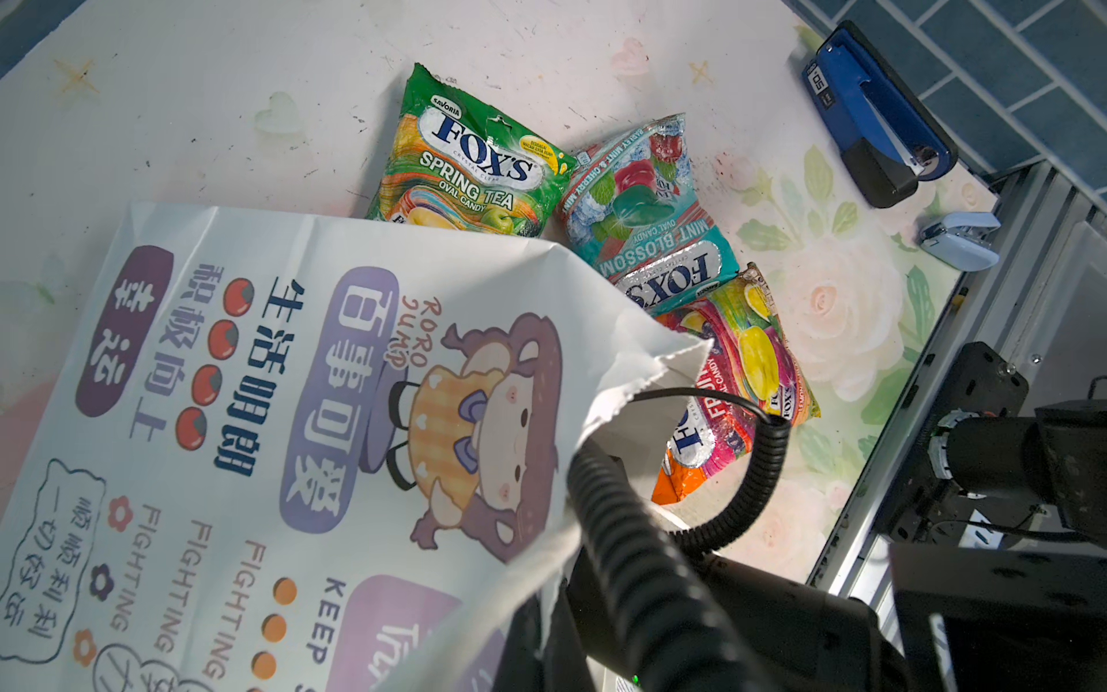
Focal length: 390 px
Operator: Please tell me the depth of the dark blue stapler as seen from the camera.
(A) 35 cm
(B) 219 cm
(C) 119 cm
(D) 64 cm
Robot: A
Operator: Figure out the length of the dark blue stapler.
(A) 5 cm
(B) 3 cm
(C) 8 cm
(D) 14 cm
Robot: D
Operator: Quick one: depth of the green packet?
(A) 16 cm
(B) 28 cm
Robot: B
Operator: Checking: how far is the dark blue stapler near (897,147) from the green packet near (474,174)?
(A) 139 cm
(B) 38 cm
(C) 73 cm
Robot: B
